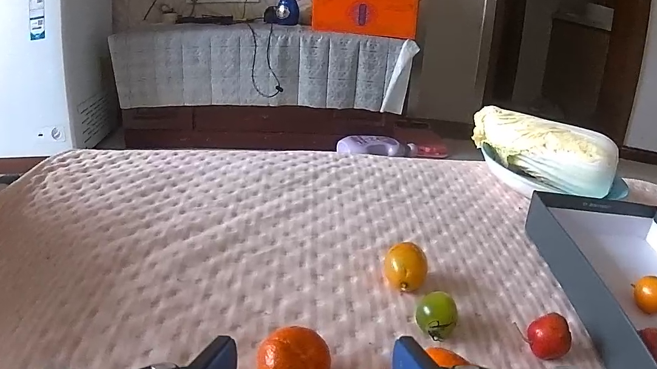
Depth-wise, of the orange stemmed persimmon-like fruit near <294, 354> and the cabbage, the nearer is the orange stemmed persimmon-like fruit.
Taking depth into account, the cabbage near <571, 160> and the red fruit near <547, 335> are 30.0 centimeters apart.
From the image, the width of the green tomato near <436, 315> is estimated at 2.9 centimeters.
